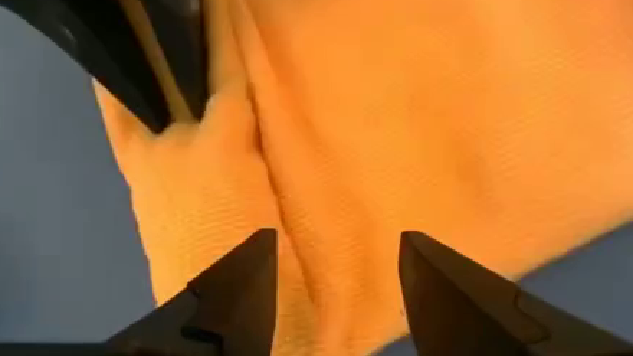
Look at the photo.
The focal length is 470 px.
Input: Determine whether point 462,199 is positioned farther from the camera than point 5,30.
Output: No.
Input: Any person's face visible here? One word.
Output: No
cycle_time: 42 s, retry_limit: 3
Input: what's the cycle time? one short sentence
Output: The cycle time is 42 s.
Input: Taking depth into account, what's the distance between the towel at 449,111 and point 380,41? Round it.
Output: About 0.03 metres.
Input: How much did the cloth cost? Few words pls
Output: Can't tell from the photo.
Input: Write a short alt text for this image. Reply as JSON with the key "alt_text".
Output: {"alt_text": "Wrist-camera view of creased orange fabric on a dark gray-blue surface, with black gripper fingers at the bottom edge"}
